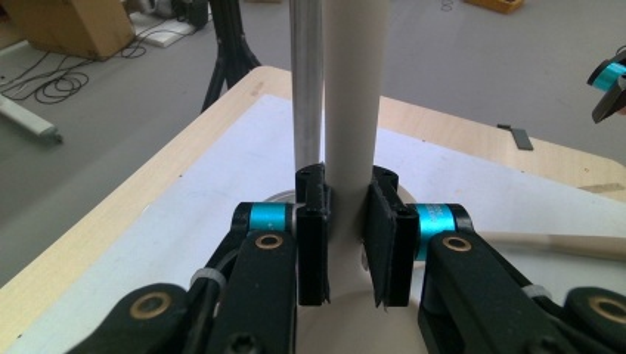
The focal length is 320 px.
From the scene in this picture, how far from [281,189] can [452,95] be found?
5.064 feet

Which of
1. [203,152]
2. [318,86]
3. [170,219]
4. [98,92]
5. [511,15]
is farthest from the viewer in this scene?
[511,15]

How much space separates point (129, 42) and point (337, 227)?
7.397ft

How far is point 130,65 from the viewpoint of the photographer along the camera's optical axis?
5.750 feet

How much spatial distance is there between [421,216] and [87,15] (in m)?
2.104

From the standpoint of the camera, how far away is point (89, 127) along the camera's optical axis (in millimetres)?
1411

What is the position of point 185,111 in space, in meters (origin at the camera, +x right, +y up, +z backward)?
(-0.601, 0.305, -1.496)

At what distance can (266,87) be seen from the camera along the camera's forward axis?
54.4 cm

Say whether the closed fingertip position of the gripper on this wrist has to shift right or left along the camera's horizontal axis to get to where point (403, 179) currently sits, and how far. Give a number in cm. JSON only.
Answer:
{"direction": "right", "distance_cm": 10.1}

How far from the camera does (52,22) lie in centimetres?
165.6

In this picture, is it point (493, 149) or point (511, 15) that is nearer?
point (493, 149)

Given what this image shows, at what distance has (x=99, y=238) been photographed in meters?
0.341

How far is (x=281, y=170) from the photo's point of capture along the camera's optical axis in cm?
40.0

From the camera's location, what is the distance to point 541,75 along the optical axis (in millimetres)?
1789

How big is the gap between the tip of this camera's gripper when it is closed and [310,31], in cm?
8.8

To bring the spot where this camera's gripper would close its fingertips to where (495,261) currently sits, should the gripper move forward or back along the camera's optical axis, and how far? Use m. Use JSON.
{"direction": "back", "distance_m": 0.055}

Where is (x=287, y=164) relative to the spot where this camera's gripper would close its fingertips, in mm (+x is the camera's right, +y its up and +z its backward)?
(-43, 23, -293)

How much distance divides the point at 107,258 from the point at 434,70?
1.872 metres

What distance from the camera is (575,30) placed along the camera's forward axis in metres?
2.169

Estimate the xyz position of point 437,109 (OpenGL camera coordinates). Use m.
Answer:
(0.609, 0.327, -1.568)

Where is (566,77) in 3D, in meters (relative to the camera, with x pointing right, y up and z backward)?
(1.419, 0.557, -1.785)

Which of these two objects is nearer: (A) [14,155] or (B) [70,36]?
(A) [14,155]

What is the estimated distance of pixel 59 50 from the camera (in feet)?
5.905

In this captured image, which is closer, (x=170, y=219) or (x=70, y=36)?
(x=170, y=219)

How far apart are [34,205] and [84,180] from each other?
0.561ft

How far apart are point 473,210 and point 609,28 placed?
279.6cm

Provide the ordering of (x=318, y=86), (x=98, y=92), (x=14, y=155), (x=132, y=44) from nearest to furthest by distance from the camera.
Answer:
(x=318, y=86) → (x=14, y=155) → (x=98, y=92) → (x=132, y=44)
